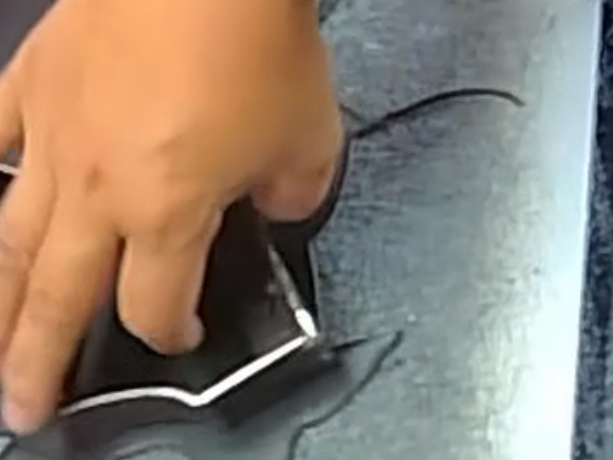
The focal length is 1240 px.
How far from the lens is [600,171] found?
489mm

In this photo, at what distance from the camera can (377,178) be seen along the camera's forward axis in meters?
0.471

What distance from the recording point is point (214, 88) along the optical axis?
1.208 ft

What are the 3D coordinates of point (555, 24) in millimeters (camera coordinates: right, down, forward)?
(99, -82, 484)

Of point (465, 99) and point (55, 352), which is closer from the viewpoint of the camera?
point (55, 352)

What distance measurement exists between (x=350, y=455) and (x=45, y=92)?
0.515 ft

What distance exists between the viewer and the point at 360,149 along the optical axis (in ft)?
1.565

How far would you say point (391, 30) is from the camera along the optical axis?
19.64 inches

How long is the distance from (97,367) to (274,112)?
107 millimetres

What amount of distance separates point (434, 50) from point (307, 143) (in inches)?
4.77

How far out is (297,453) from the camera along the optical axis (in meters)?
0.434

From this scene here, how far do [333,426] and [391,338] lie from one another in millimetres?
36

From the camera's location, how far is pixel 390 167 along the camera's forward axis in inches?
18.61

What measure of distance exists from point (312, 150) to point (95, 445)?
5.35 inches

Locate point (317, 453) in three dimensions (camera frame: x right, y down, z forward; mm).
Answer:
(4, 77, 433)

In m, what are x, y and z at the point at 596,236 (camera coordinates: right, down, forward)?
(0.114, 0.003, 0.478)

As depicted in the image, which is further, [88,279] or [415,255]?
[415,255]

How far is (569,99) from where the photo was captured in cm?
47.0

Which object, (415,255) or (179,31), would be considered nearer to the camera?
(179,31)

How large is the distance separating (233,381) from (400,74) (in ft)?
0.483

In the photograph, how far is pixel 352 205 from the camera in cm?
46.7
